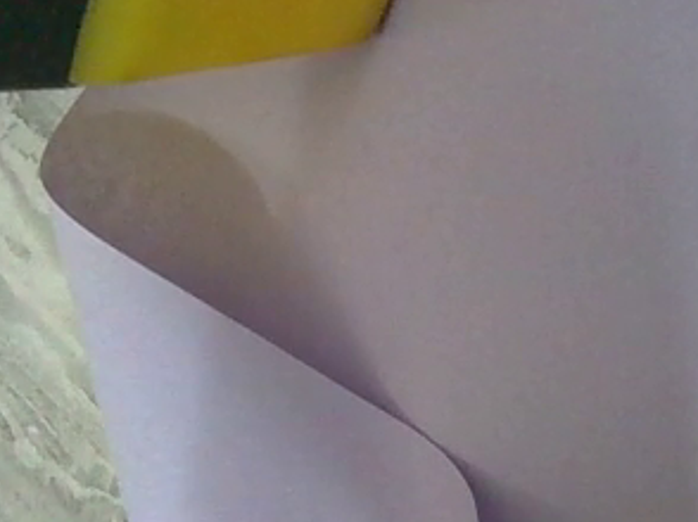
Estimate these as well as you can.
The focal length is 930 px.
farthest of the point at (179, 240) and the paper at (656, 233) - The point at (179, 240)
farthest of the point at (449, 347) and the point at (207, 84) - The point at (207, 84)
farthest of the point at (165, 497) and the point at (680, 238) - The point at (165, 497)
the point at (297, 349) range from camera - 11.3cm
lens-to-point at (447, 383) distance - 9.9cm
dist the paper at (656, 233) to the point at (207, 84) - 6.4cm
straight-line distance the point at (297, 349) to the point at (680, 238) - 4.8cm
